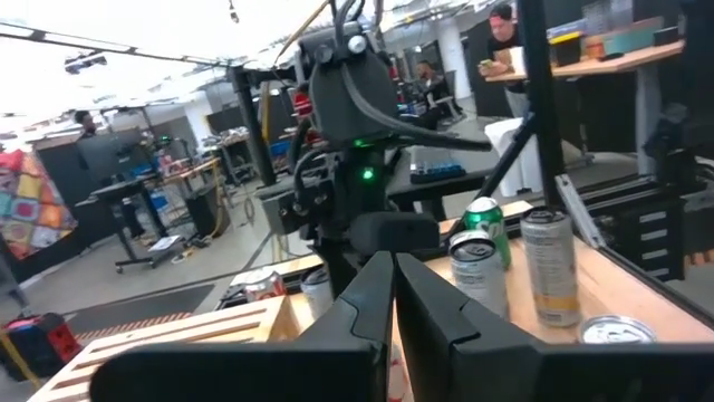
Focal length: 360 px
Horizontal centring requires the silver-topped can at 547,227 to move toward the left.
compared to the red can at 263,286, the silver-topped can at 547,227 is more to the right in this shot.
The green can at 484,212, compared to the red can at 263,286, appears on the right side in the image.
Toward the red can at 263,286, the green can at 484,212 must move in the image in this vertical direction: down.
